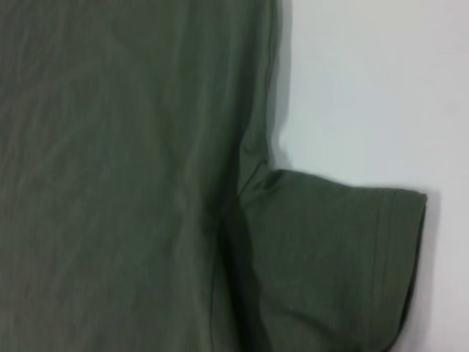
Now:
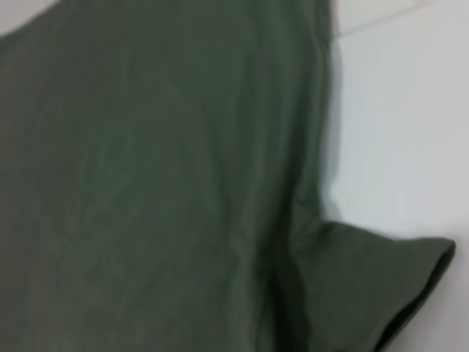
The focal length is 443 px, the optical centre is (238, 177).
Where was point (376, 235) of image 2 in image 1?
[326, 180]
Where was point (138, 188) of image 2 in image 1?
[75, 148]
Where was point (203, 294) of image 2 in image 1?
[146, 255]
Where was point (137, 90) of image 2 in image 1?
[73, 43]
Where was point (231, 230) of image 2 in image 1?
[176, 186]
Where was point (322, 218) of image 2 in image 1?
[270, 167]
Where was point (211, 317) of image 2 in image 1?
[155, 278]
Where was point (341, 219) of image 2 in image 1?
[291, 167]
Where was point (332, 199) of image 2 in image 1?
[281, 147]
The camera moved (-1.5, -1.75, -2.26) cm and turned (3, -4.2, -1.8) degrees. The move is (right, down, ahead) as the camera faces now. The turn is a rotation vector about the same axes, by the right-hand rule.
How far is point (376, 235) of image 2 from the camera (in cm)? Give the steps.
Same point in image 1: (326, 180)
Lens distortion: small
With the camera's turn undone = (326, 180) rotated by (-3, 4.2, 1.8) degrees = (360, 207)
Disparity in y = 207 - 235 = -28 px
Pixels from centre = 207 - 177 = 30 px
Depth = (focal length * move down - pixels from centre * move ahead) / disparity = (443 * (-1.75) - 30 * (-2.26)) / (-28) = (-775.25 - (-67.8)) / (-28) = -707.45 / (-28) = 25.3 cm
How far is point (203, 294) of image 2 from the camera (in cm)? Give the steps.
Same point in image 1: (146, 255)
Lens distortion: small
With the camera's turn undone = (146, 255) rotated by (-3, 4.2, 1.8) degrees = (176, 276)
Disparity in x = 176 - 203 = -27 px
Pixels from centre = 176 - 238 = -62 px
Depth = (focal length * move right - pixels from centre * move ahead) / disparity = (443 * (-1.5) - (-62) * (-2.26)) / (-27) = (-664.5 - 140.12) / (-27) = -804.62 / (-27) = 29.8 cm
